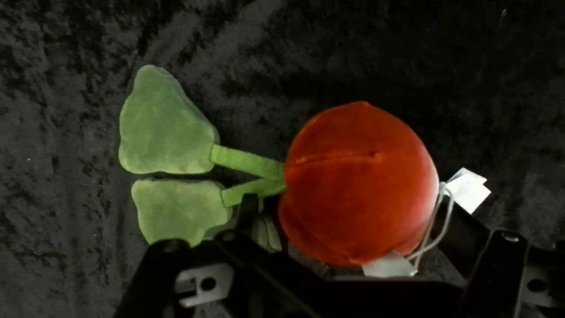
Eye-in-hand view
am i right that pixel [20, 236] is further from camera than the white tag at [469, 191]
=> Yes
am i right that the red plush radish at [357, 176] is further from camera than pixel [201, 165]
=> No
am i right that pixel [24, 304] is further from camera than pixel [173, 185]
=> Yes
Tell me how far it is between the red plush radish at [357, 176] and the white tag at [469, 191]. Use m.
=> 0.094 m
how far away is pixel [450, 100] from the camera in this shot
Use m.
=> 0.186 m
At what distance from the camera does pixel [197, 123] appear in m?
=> 0.190 m
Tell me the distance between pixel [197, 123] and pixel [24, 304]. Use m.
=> 0.219 m
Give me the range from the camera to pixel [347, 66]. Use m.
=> 0.190 m
